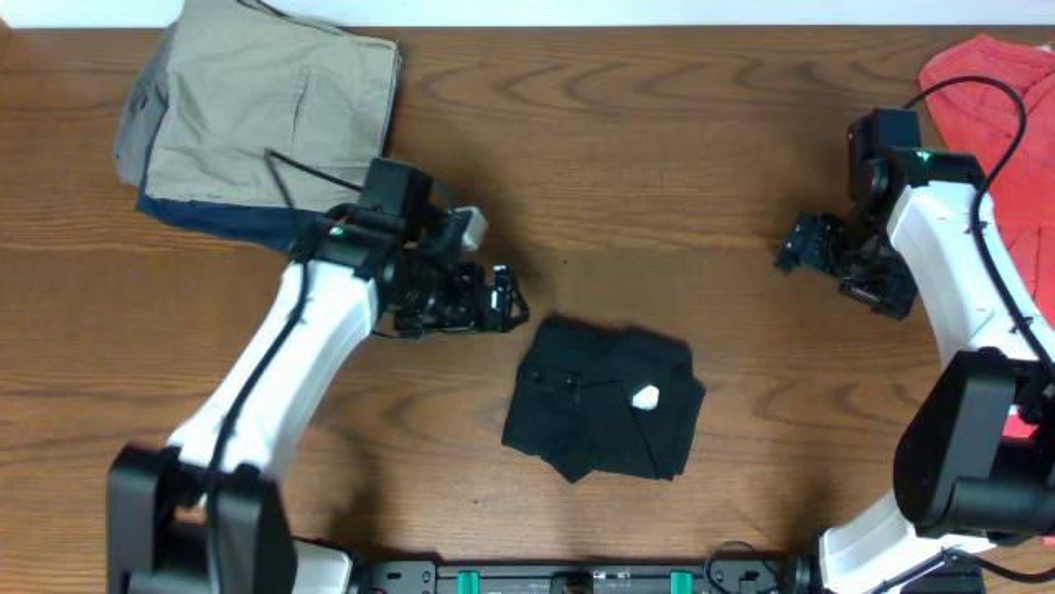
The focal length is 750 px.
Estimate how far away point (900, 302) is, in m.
0.765
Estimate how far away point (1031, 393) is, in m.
0.469
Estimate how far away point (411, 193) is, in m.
0.654
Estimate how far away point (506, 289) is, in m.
0.716
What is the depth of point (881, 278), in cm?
75.5
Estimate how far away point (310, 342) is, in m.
0.499
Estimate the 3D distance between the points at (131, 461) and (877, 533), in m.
0.528
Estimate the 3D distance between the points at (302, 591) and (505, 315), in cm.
29.1
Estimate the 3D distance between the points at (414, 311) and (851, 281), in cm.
43.6
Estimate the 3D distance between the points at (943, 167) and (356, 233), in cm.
46.0
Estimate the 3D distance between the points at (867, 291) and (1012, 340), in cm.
29.7
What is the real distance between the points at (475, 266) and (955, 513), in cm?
43.3
